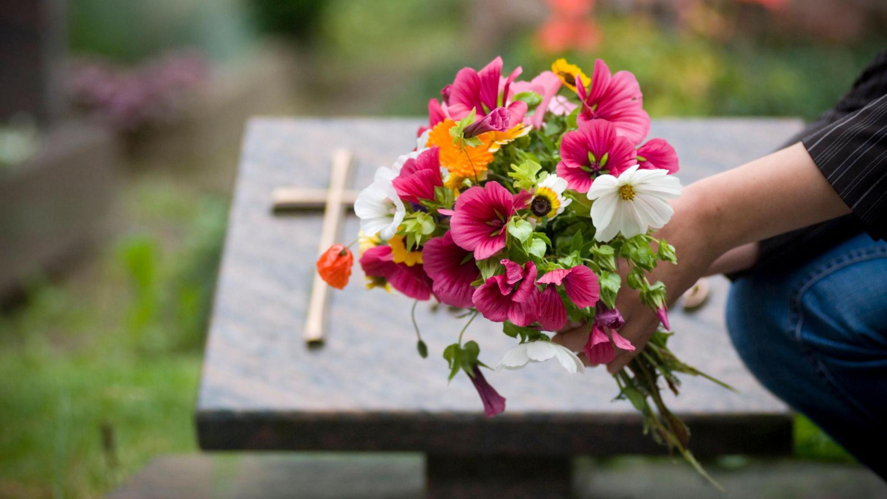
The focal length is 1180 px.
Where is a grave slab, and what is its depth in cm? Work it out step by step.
Position in the image: (383, 335)
Endpoints: (215, 309), (791, 416)
Apparent span = √((791 - 215)² + (416 - 309)²) = 586 px
Actual span ≈ 63.6 cm
Depth = focal length × actual span / apparent span = 1180 × 63.6 / 586 = 128.1 cm
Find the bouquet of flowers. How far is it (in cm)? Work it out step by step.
Position in the image: (530, 225)
Endpoints: (431, 100), (704, 473)
Apparent span = √((704 - 431)² + (473 - 100)²) = 462 px
Actual span ≈ 36.3 cm
Depth = focal length × actual span / apparent span = 1180 × 36.3 / 462 = 92.7 cm
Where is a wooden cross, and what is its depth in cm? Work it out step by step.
Position in the image: (326, 231)
Endpoints: (312, 343), (334, 151)
Apparent span = √((334 - 312)² + (343 - 151)²) = 193 px
Actual span ≈ 23.3 cm
Depth = focal length × actual span / apparent span = 1180 × 23.3 / 193 = 142.5 cm
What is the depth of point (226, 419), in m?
1.236
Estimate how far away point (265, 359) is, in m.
1.293
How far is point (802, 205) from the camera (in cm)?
97.3
